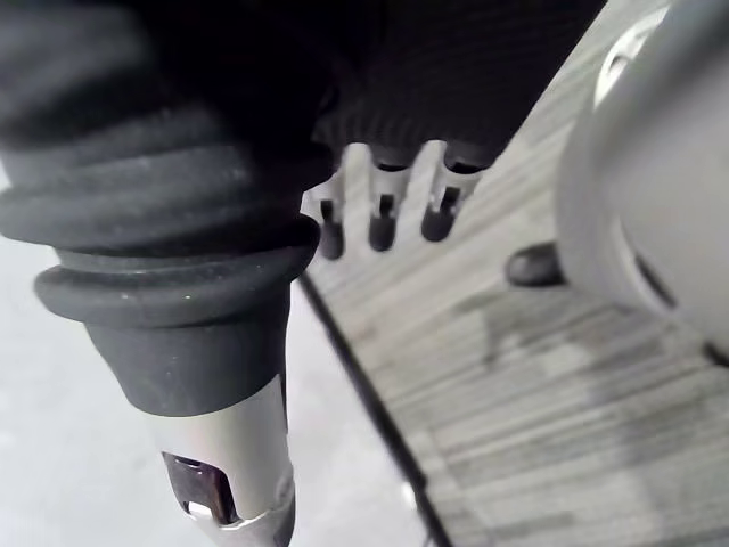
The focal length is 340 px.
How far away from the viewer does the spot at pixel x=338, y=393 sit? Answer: 631 mm
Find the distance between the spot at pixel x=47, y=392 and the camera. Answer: 312 mm
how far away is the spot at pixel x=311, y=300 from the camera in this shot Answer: 724 mm
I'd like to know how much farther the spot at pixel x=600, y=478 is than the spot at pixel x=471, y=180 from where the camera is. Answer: 380 mm
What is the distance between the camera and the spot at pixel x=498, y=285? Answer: 587 mm
